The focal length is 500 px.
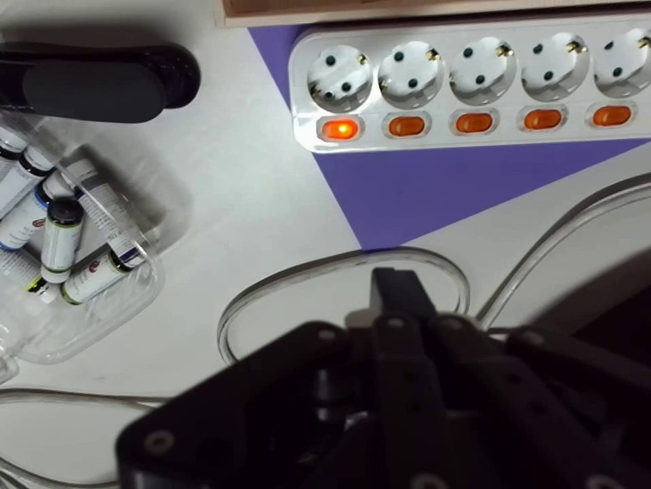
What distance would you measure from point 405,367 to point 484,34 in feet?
0.821

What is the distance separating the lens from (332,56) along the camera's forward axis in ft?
1.005

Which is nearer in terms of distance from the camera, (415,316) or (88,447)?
(415,316)

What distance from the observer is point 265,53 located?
325mm

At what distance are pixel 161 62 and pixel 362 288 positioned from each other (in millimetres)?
233

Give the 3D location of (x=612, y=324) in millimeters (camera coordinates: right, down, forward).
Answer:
(230, 65, 409)

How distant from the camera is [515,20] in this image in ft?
0.943

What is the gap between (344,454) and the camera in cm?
8.6

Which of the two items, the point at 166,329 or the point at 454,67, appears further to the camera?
the point at 166,329

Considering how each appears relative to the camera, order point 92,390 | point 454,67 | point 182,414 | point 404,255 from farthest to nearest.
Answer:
1. point 92,390
2. point 404,255
3. point 454,67
4. point 182,414

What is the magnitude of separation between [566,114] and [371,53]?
0.128 m

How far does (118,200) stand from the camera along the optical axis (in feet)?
1.169

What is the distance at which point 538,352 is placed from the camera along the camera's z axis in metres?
0.117

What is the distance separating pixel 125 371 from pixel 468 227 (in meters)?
0.338

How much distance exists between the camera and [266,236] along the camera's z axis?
396 mm

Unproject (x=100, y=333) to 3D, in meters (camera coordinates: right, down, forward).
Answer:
(-0.187, 0.074, 0.405)

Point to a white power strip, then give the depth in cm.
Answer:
[501, 82], 31.1 cm

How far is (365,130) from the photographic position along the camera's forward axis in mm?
317
